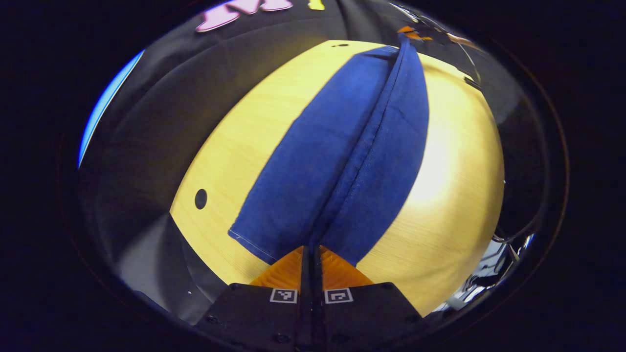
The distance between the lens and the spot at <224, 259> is 239 mm.
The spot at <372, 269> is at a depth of 177 mm.
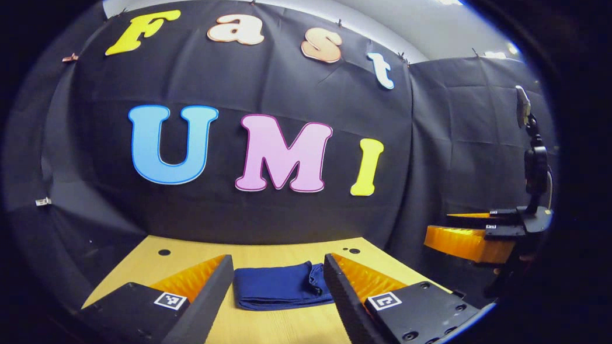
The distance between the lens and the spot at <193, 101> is 478 mm.
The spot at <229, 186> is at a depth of 587 mm.
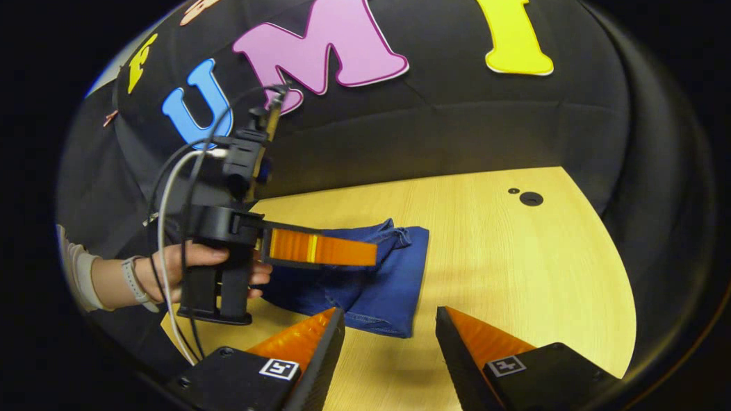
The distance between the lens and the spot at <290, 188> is 690 mm.
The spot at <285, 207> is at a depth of 714 mm.
